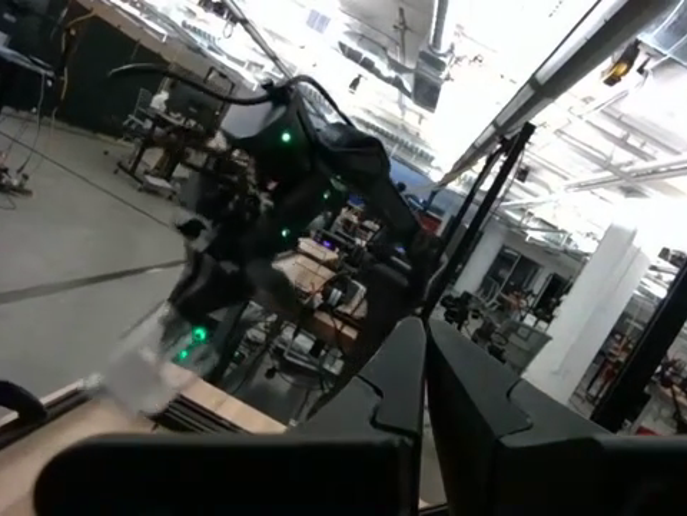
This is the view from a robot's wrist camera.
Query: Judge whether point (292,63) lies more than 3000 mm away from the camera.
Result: yes
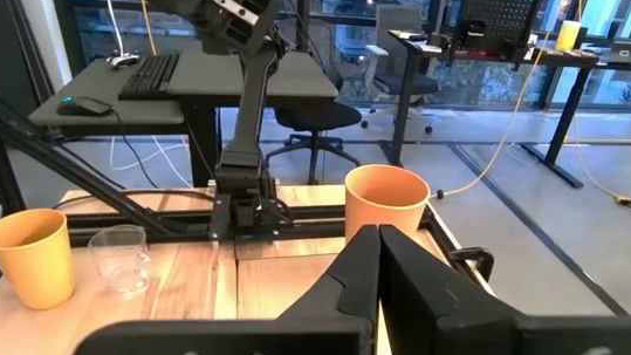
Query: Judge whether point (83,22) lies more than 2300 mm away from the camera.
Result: yes
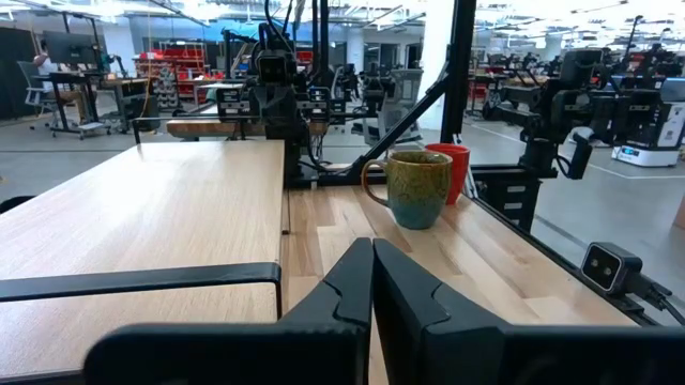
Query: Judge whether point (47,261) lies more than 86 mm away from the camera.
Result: yes
